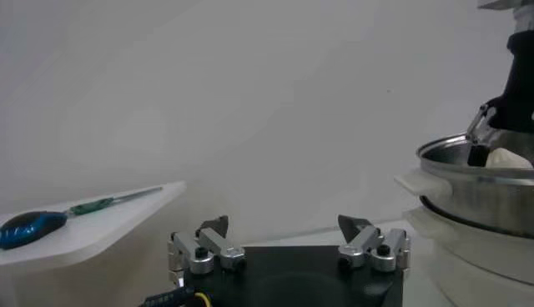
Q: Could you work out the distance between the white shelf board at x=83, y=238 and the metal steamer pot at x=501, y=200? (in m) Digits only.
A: 0.487
